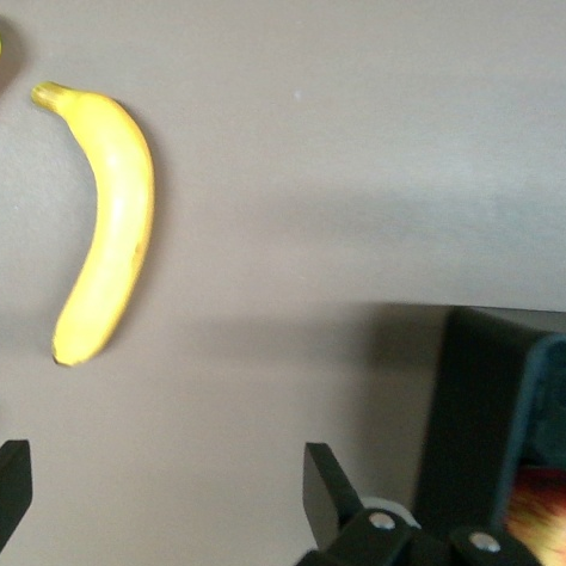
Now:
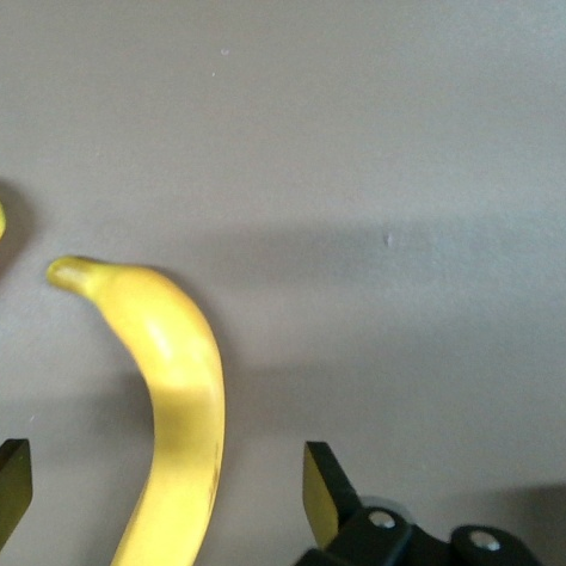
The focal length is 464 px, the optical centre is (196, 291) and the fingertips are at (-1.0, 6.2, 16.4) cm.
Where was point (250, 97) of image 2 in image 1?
out of view
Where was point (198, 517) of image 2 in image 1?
[125, 276]
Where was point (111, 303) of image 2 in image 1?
[75, 119]
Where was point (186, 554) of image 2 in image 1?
[115, 302]
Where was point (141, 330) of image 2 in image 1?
[95, 141]
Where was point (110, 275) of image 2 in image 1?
[76, 96]
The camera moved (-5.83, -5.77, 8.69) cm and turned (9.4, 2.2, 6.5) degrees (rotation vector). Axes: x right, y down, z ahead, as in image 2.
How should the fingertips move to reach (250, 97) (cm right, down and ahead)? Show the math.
Same point in image 1: out of view, so can't triangulate
Depth ~ 23.9 cm
Right of the camera = (x - centre x) * depth / focal length = (250 - 196) * 23.9 / 464 = 2.8 cm
Down from the camera = (y - centre y) * depth / focal length = (97 - 291) * 23.9 / 464 = -10.0 cm
Offset = (right, down, depth) - fingertips = (2.8, -10.0, 23.9) - (-1.0, 6.2, 16.4) = (3.8, -16.2, 7.5) cm
If I closed now, would that point be between the fingertips? no
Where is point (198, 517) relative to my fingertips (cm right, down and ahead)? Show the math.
Same point in image 1: (125, 276)
Lens distortion: small
Without the rotation = (125, 276) rotated by (-9.4, -2.2, -6.5) degrees = (109, 362)
Disparity in y = 362 - 517 = -155 px
Pixels from centre = 362 - 291 = 71 px
Depth = (focal length * move down - pixels from centre * move ahead) / disparity = (464 * (-5.77) - 71 * 8.69) / (-155) = (-2677.28 - 616.99) / (-155) = -3294.27 / (-155) = 21.3 cm
Right of the camera = (x - centre x) * depth / focal length = (198 - 196) * 21.3 / 464 = 0.1 cm
Down from the camera = (y - centre y) * depth / focal length = (517 - 291) * 21.3 / 464 = 10.4 cm
Offset = (right, down, depth) - fingertips = (0.1, 10.4, 21.3) - (-1.0, 6.2, 16.4) = (1.1, 4.2, 4.9) cm
If I closed now, would that point be between the fingertips? no
